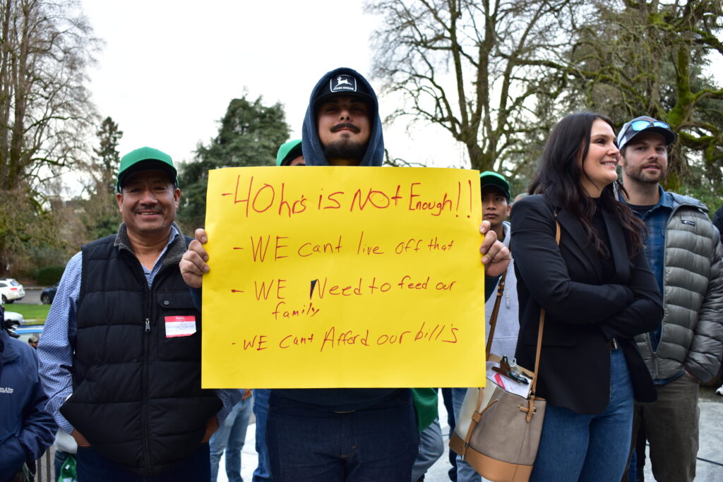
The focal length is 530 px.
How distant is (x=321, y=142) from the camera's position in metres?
1.90

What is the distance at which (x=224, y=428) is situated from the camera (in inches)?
133

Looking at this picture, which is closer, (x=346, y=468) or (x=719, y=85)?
(x=346, y=468)

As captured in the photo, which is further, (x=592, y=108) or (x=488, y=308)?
(x=592, y=108)

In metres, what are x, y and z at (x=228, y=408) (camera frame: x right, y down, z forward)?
(-0.53, 0.67, 2.10)

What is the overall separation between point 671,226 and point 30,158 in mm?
22156

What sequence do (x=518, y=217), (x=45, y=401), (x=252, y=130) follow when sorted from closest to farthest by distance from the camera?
(x=518, y=217) < (x=45, y=401) < (x=252, y=130)

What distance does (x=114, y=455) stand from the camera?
1.91 meters

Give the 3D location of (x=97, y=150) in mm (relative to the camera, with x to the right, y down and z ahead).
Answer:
(-10645, -3648, 21312)

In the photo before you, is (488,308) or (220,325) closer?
(220,325)

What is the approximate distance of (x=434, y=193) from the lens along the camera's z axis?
66.1 inches

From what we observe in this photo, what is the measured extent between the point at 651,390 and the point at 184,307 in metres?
1.81

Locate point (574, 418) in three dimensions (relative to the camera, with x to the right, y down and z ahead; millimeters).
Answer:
(761, 634, 1889)

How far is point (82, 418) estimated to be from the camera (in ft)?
6.27

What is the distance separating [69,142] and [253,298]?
21.0 meters

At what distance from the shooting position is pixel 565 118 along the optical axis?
2160 millimetres

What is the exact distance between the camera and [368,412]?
167cm

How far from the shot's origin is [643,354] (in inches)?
100.0

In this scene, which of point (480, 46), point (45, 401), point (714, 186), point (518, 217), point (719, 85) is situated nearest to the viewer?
point (518, 217)

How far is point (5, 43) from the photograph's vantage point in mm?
18891

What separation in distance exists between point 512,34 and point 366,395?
495 inches

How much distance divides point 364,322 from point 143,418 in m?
0.95

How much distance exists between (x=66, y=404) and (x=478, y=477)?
226 cm
